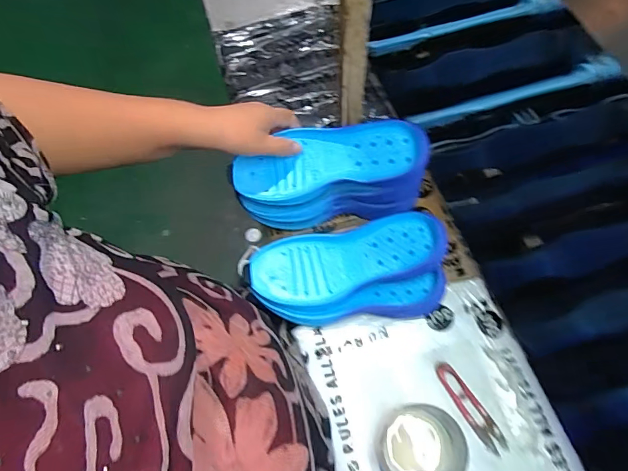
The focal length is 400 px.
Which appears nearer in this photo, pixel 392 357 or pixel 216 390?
pixel 216 390

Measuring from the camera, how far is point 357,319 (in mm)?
491

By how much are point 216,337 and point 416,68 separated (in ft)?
1.997

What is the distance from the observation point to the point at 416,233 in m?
0.474

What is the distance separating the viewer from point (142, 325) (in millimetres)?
228

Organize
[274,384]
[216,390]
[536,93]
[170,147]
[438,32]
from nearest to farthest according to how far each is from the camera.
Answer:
[216,390] → [274,384] → [170,147] → [536,93] → [438,32]

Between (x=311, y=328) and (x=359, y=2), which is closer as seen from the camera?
(x=359, y=2)

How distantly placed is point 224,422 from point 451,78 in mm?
680

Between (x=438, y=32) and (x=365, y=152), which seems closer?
(x=365, y=152)

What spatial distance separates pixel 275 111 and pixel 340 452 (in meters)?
0.392

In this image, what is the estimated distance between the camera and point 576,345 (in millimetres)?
520

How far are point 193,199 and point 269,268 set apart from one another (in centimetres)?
93.9

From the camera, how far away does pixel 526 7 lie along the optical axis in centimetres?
77.7

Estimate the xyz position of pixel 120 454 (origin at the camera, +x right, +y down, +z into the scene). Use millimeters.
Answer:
(-94, 107, 198)

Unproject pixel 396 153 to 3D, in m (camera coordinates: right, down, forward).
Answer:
(0.097, -0.096, 0.475)

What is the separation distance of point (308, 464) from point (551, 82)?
71.6 cm

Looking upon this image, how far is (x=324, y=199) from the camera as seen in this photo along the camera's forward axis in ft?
1.651

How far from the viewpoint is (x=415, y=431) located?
1.411 feet

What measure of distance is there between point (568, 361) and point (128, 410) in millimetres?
526

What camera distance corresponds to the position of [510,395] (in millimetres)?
447

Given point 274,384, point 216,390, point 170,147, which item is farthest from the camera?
point 170,147

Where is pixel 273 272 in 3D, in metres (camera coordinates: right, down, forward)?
(-0.050, 0.046, 0.491)

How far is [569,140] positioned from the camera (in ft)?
2.134
